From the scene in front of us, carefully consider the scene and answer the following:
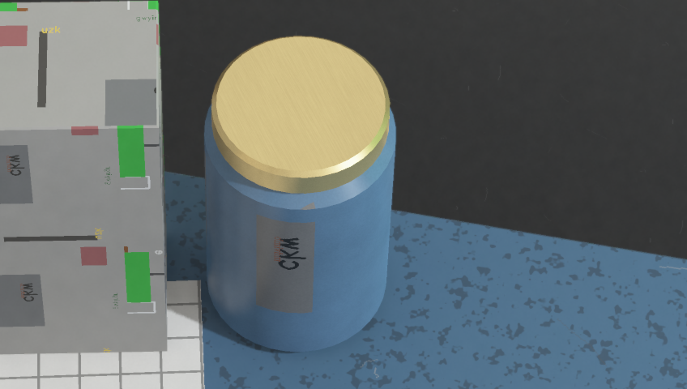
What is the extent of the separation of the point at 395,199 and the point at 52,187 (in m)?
0.59

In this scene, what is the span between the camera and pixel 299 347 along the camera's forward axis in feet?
4.39

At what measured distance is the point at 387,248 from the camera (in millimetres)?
1333

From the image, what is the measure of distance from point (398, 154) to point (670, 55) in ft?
0.64

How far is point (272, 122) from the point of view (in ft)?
4.11

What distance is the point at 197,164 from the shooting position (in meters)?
1.82

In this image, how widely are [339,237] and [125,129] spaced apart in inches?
4.61

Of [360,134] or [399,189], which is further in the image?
[399,189]

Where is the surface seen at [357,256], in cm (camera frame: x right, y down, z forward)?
(0.6, 2.7, 129.6)

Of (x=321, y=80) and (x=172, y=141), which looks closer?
(x=321, y=80)

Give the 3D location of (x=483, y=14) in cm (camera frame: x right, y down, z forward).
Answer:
(7.6, -9.9, 165.3)

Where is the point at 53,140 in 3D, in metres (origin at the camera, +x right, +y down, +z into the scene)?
(-0.117, -0.022, 1.213)

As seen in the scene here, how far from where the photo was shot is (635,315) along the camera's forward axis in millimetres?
1363

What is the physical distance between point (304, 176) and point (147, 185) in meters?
0.06

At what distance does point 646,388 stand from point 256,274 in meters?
0.18

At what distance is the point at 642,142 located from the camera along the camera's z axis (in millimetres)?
1718

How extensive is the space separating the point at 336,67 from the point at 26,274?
0.524 feet

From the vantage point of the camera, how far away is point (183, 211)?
1390 mm

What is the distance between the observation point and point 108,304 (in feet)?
4.30

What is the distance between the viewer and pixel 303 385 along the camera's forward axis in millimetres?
1337

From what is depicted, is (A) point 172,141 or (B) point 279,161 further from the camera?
(A) point 172,141
